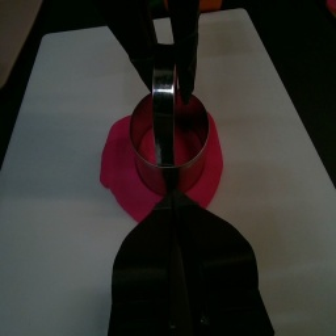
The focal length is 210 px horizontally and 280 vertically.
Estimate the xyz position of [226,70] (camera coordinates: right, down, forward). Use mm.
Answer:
(63, -80, 220)

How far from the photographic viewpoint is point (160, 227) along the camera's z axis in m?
0.095

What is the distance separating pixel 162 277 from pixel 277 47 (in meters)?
0.247

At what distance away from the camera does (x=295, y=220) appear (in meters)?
0.149

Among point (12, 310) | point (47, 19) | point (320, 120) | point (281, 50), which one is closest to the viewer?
point (12, 310)

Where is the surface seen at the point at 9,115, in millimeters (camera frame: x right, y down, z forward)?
(-162, -40, 209)

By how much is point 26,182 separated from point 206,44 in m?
0.215

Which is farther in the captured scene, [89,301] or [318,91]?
[318,91]

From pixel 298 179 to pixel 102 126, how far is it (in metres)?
0.173

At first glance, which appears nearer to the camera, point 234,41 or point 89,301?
point 89,301

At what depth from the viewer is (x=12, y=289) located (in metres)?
0.137

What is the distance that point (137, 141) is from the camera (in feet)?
0.498

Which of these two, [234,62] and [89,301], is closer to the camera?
[89,301]

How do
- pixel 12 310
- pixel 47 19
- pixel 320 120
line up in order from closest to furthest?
pixel 12 310 < pixel 320 120 < pixel 47 19

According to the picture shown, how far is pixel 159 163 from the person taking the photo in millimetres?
129

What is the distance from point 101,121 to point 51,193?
0.066m

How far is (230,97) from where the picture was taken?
203mm

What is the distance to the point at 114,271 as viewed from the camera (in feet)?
0.234

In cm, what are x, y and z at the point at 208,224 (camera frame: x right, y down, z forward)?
(1.8, 1.9, 9.3)

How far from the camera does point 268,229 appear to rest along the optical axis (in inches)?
5.79

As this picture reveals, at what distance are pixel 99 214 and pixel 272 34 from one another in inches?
9.78

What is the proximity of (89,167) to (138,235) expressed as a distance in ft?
0.343

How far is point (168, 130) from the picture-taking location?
117 millimetres
